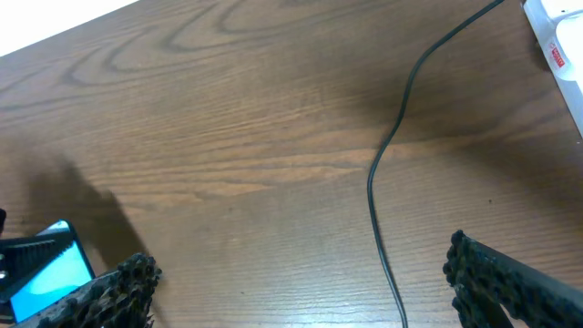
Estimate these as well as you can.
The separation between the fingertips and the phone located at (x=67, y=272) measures 35.2 cm.
